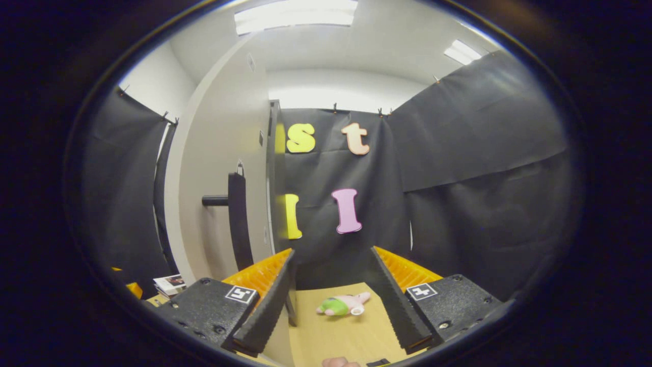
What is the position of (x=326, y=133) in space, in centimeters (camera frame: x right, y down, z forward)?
(-0.4, -41.6, 105.4)

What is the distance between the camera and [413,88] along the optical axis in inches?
49.09

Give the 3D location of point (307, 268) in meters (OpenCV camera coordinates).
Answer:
(-0.116, 0.550, 0.858)

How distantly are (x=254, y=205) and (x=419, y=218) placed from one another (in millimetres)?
905

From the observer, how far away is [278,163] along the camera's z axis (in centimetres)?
50.7

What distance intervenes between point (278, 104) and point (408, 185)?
0.87 meters

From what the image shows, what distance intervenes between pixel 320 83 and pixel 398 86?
2.555ft

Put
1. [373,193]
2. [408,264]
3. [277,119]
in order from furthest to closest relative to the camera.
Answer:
1. [373,193]
2. [277,119]
3. [408,264]

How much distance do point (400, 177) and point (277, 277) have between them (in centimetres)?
105.1

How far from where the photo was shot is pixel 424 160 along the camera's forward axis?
0.81m

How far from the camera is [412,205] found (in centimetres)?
90.8

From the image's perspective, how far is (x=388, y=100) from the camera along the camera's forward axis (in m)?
1.18

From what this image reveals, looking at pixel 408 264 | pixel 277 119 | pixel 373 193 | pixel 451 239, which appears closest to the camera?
pixel 408 264

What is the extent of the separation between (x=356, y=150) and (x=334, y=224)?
550mm

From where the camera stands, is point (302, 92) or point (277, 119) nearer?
point (277, 119)

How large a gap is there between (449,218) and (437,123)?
0.60m

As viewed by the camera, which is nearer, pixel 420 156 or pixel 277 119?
pixel 277 119

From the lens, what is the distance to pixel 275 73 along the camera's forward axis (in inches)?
46.55

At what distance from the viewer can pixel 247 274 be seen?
0.296 feet

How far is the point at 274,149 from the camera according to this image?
1.423ft

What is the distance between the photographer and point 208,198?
5.27 inches

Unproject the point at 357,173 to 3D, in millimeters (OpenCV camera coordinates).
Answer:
(187, -98, 1005)
